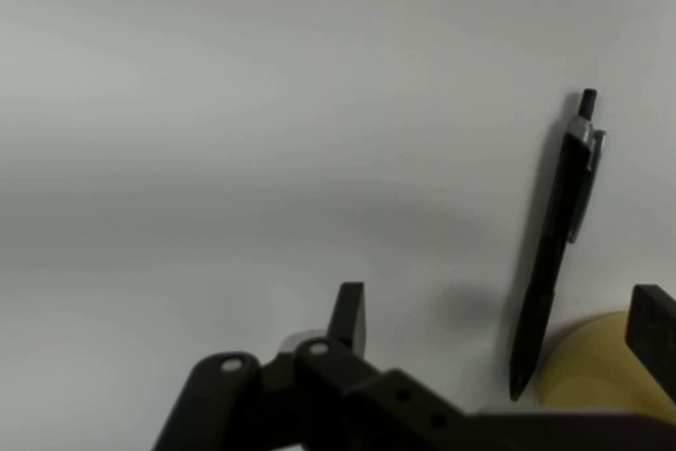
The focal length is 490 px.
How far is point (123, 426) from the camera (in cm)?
26.8
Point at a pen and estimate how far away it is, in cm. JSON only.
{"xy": [582, 145], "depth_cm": 19.2}
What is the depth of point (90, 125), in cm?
20.2
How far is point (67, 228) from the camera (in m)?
0.222
